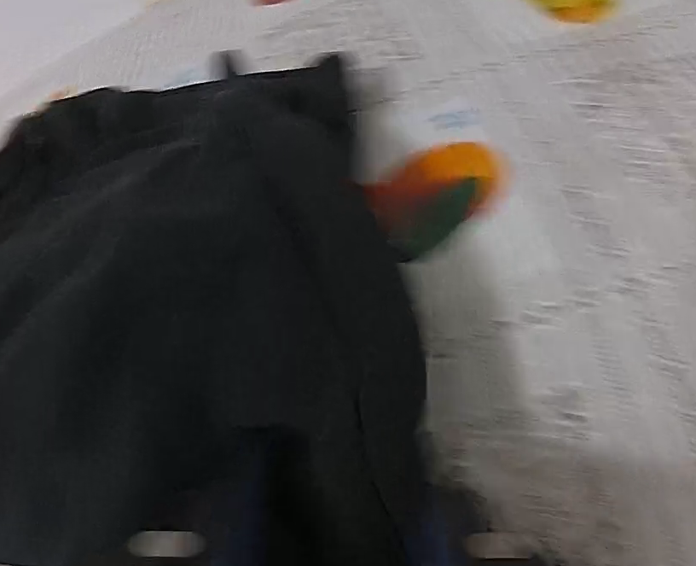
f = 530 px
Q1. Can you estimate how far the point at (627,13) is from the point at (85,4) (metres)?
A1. 0.440 metres

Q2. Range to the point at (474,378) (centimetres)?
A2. 14.1 centimetres

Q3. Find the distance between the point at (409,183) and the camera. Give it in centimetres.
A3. 18.8 centimetres

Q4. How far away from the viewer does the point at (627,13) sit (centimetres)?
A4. 20.9 centimetres

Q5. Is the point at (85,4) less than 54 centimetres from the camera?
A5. Yes

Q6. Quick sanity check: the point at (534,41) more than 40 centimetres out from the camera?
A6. No

